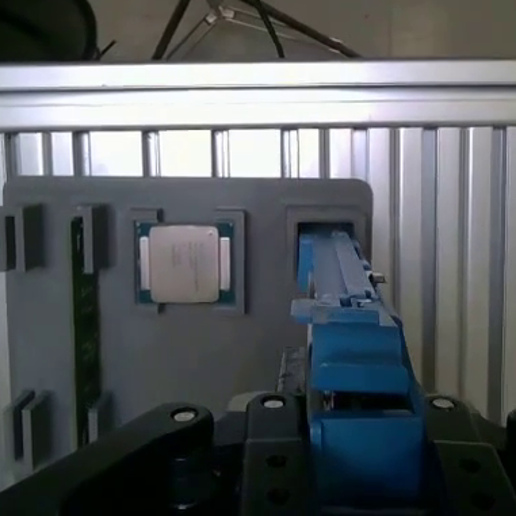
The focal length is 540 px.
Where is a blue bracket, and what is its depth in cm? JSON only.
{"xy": [367, 428], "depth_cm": 10.3}
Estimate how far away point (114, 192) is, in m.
0.30
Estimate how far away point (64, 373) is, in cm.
29.7
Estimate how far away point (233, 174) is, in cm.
30.6
